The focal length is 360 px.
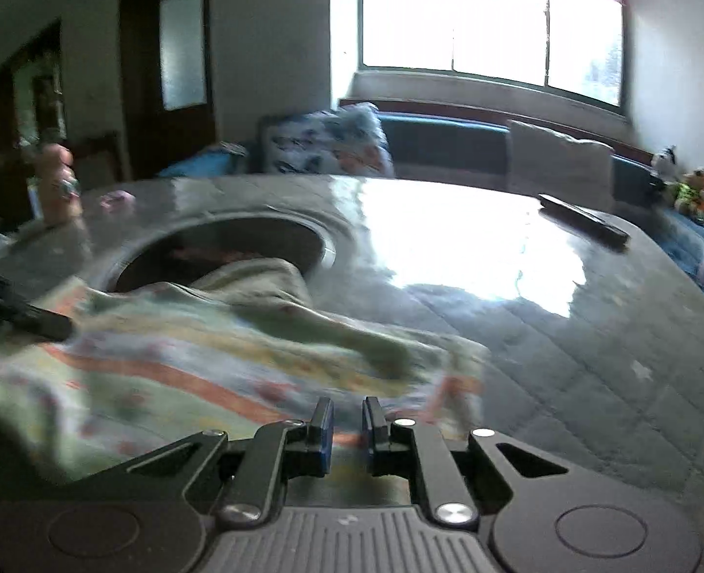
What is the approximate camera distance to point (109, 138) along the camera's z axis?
227.5 centimetres

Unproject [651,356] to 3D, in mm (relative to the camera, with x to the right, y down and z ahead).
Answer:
(239, 49, 211)

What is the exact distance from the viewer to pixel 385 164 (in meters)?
1.709

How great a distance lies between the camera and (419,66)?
2.343 metres

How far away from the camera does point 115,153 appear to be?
7.674 feet

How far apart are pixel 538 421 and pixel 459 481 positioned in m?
0.140

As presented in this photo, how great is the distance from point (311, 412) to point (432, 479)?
4.14 inches

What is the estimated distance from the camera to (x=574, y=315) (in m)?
0.261

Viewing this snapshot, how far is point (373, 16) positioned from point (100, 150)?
95.05 inches

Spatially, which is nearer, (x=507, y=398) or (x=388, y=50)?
(x=507, y=398)

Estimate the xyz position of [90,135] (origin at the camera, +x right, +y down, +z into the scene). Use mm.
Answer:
(-2209, -1353, 2293)

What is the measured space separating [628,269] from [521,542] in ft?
1.446

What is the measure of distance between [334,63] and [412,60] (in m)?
0.827

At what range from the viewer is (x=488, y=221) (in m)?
0.451

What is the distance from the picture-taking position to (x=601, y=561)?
0.032 meters

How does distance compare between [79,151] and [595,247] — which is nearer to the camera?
[595,247]

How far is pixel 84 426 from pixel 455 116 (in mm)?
2351

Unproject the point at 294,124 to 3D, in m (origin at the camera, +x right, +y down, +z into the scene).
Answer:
(-0.295, -0.843, 1.738)

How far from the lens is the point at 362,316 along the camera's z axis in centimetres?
25.5

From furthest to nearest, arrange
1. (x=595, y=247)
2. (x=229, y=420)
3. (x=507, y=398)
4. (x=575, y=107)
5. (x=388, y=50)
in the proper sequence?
1. (x=388, y=50)
2. (x=575, y=107)
3. (x=595, y=247)
4. (x=507, y=398)
5. (x=229, y=420)

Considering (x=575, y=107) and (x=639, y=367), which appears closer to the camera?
(x=639, y=367)

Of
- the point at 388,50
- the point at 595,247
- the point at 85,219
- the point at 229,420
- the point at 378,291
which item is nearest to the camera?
the point at 229,420

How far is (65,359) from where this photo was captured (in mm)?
177
